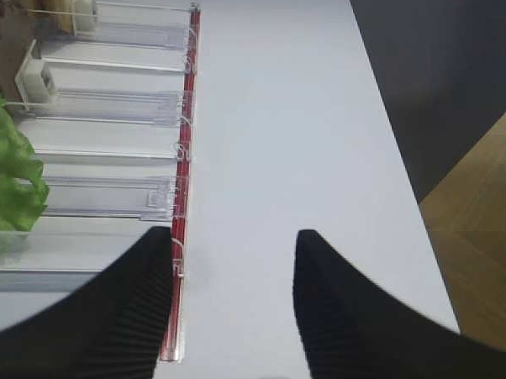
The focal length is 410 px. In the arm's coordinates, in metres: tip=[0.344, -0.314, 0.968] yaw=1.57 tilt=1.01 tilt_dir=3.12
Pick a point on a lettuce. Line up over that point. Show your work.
Lettuce: pixel (7, 190)
Going straight down, the gripper lands at: (226, 363)
Gap right in the picture ~ -0.144 m
Gap up in the picture ~ 0.090 m
Picture right, in the arm's axes = (cos(yaw), sin(yaw)) = (cos(1.57), sin(1.57)) = (0.001, 1.000)
Picture up, in the arm's axes = (-sin(yaw), cos(yaw)) = (-1.000, 0.001)
Move = gap right * picture right + gap up * picture up = -0.144 * (0.001, 1.000) + 0.090 * (-1.000, 0.001) = (-0.090, -0.144) m
New position = tip + move = (0.344, -0.314) + (-0.090, -0.144) = (0.254, -0.458) m
Length of the move = sqrt((-0.090)**2 + (-0.144)**2) = 0.170 m
Lined up before moving (within 0.02 m)? 0.170 >= 0.02, so no
